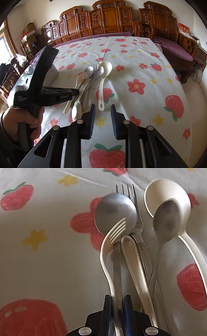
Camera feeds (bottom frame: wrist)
Query: The cream ladle at pixel (x=197, y=258) closer than 0.089 m to the lens? (yes/no)
Result: no
Query: What's the camera depth reading for the spot at (x=204, y=184) (meters)? Tell me briefly.
Result: Estimated at 0.219 m.
Query: How much larger is the depth of the spot at (x=77, y=231) than that of the spot at (x=96, y=290) (meters)? Tell me briefly.
Result: About 0.026 m further away.
Query: Could you tell me how far apart the cream fork at pixel (x=110, y=241) and the metal fork at pixel (x=139, y=224) really are (meters)? Tell me briefly.
Result: The distance is about 0.041 m.
Query: what's the real distance the cream ladle at pixel (x=197, y=258) to the spot at (x=11, y=332)
Measure in meters. Tell me briefly.
Result: approx 0.182 m
Query: The spot at (x=10, y=169) vs the metal fork at pixel (x=139, y=224): is the first one nearer the camera? (yes/no)
Result: no
Query: distance from camera to the cream fork at pixel (x=110, y=241) (meters)? Tell me briefly.
Result: That's 0.149 m.
Query: How far do you reckon the spot at (x=23, y=330) is from the spot at (x=91, y=207) (meters)? Tell me briefly.
Result: 0.143 m
